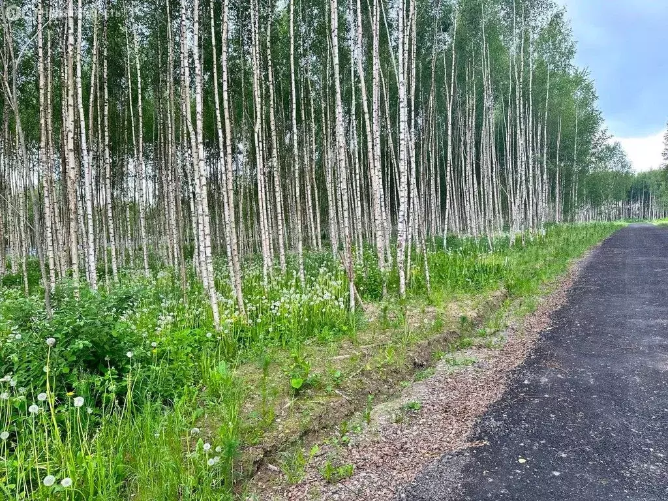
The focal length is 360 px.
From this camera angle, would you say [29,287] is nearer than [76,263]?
No

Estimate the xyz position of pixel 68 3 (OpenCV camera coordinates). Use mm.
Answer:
(-4167, -3870, 5641)

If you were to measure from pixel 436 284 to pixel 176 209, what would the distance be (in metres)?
6.06

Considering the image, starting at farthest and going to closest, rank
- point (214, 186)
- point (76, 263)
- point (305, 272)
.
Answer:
point (214, 186)
point (305, 272)
point (76, 263)

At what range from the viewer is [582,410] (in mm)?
3545

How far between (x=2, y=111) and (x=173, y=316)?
1156cm

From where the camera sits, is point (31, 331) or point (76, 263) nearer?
point (31, 331)

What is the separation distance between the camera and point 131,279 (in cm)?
914

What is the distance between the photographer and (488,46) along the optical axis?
16188 mm

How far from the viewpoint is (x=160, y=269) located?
12.4m

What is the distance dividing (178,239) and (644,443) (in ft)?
26.0

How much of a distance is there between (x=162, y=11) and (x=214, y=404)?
12023 mm

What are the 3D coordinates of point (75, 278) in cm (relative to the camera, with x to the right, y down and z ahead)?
(-343, 37, 477)

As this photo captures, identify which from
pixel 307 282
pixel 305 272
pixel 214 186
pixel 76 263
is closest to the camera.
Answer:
pixel 76 263

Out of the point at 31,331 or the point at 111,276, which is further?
the point at 111,276

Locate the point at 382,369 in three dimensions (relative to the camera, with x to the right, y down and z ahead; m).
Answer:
(0.60, 1.47, 4.45)

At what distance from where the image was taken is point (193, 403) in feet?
11.0

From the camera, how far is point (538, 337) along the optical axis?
19.1 feet

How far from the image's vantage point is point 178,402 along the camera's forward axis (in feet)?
10.6

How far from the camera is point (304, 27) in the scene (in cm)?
1220

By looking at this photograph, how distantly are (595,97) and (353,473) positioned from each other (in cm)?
3361

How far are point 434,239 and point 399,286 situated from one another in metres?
7.57

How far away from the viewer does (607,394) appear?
3.83 metres
